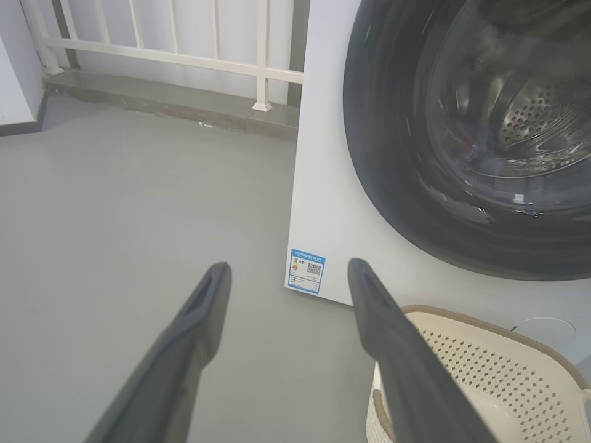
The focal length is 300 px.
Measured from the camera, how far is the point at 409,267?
491 millimetres

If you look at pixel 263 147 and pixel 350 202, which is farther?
pixel 263 147

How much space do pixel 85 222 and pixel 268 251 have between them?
407mm

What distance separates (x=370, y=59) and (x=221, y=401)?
18.36 inches

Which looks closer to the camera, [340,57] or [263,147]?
[340,57]

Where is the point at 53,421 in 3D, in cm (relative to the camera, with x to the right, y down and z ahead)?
(-30.7, 25.5, 36.9)

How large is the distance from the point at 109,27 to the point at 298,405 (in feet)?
4.496

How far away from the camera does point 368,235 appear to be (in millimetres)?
475

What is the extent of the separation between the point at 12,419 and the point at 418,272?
0.599 meters

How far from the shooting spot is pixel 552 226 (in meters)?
0.358

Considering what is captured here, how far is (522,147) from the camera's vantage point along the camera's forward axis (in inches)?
14.19

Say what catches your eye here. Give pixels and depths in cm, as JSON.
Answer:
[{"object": "white railing", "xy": [181, 58], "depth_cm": 104.9}, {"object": "washing machine door", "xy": [391, 172], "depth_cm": 37.7}, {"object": "steel drum", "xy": [532, 117], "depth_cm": 33.9}]

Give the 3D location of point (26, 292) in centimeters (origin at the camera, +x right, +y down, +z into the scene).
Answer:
(-46.2, 12.2, 50.1)

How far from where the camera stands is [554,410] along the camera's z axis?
389mm

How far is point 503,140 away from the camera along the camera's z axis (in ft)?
1.190

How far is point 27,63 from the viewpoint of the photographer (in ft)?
3.294

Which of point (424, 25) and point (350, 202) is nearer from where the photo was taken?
point (424, 25)

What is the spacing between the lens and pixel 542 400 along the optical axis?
0.411 metres
